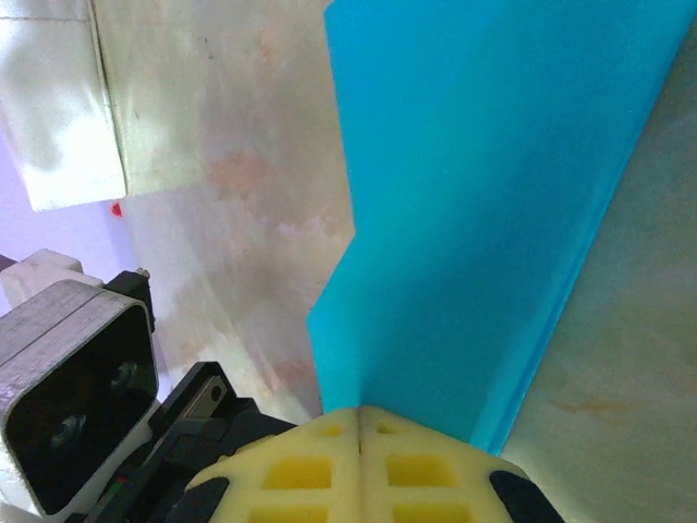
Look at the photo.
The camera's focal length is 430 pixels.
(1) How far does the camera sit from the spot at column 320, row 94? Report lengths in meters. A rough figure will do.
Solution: ~0.12 meters
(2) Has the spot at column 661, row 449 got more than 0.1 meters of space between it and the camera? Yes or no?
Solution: no
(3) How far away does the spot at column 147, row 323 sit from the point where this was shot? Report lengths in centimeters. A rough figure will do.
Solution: ~12 centimeters
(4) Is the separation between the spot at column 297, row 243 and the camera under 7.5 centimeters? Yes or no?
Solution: no
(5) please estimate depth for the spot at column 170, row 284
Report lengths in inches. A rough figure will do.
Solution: ~16 inches
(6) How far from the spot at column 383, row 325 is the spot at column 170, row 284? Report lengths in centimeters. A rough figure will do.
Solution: ~36 centimeters
